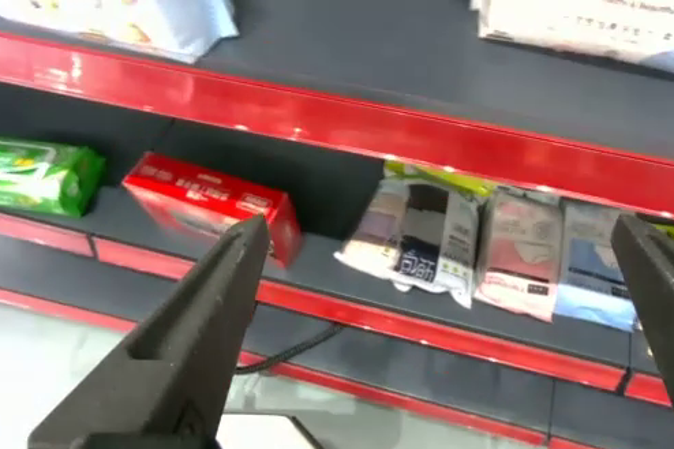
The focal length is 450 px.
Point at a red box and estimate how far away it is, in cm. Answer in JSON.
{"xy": [194, 198], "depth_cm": 62.7}
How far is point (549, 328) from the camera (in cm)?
68.4
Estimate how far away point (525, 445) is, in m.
1.099
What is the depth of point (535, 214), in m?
0.751
